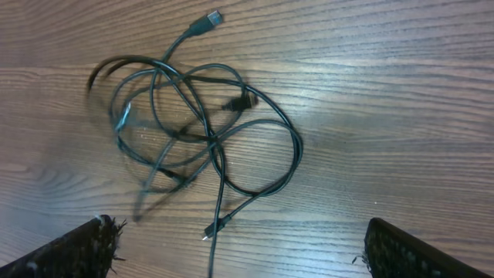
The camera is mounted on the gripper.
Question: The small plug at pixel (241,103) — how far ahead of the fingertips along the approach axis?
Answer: 20.3 cm

